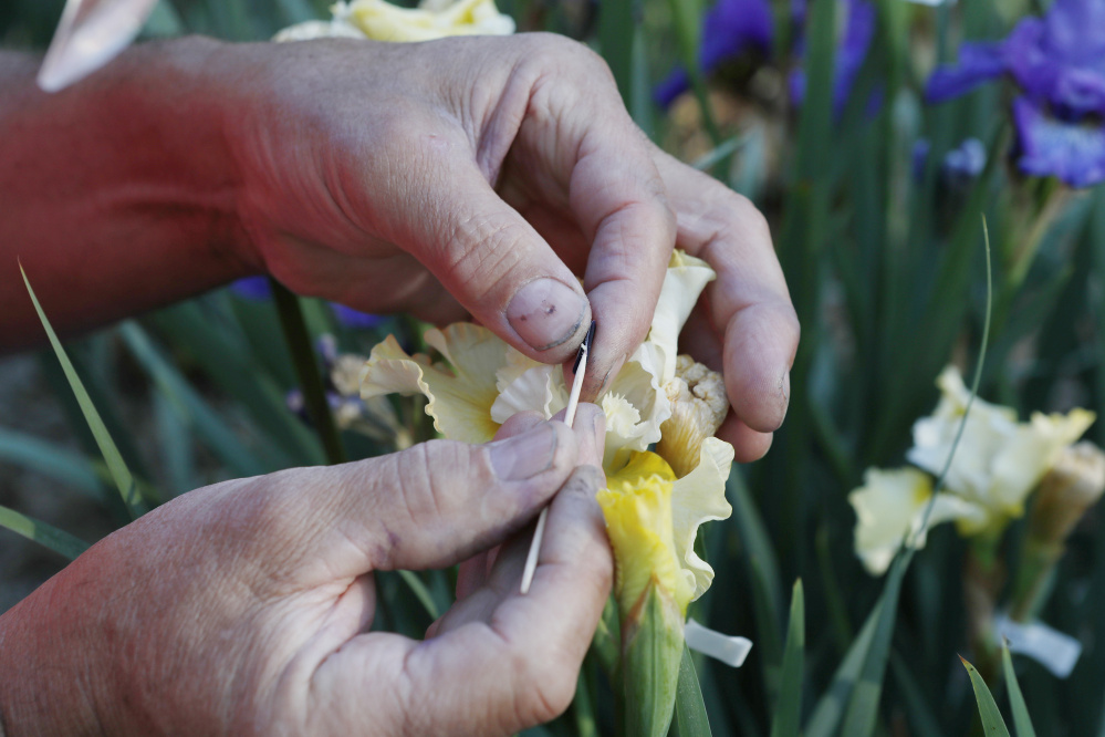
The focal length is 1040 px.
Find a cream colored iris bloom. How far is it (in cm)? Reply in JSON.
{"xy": [629, 414], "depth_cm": 24.8}
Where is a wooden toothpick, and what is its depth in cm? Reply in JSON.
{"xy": [569, 422], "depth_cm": 23.1}
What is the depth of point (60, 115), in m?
0.343
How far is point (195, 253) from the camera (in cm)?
36.1
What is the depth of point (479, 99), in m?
0.284
